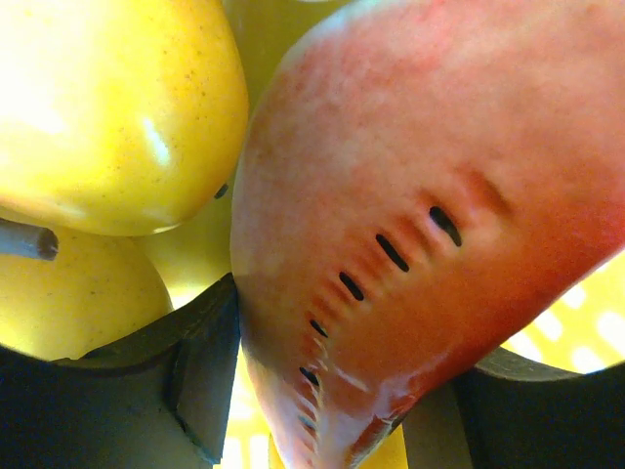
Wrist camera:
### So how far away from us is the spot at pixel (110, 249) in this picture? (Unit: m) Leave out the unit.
0.091

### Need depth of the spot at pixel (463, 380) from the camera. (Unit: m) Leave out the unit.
0.071

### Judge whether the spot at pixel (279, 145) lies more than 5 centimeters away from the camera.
Yep.

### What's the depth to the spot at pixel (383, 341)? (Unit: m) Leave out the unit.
0.074

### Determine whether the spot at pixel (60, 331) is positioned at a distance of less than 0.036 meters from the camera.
Nope.

